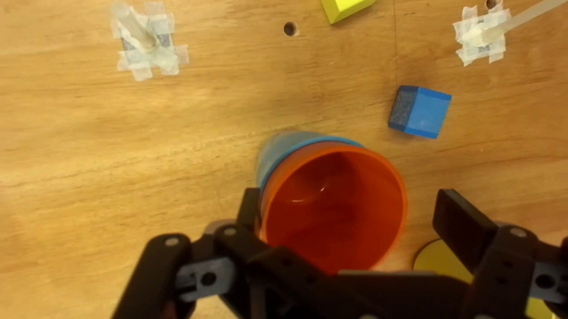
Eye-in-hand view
(1) Say which is more distant from the camera: the surface at (13, 94) or the surface at (355, 267).
Solution: the surface at (13, 94)
(2) What's the z-distance of the orange cup at (342, 208) from the camera?
Solution: 21.5 cm
(3) How far off is the surface at (496, 144) from whoever took this picture?
Solution: 28.9 cm
(4) So how far is the surface at (384, 63) from the orange cup at (342, 208)?
Solution: 12.1 cm
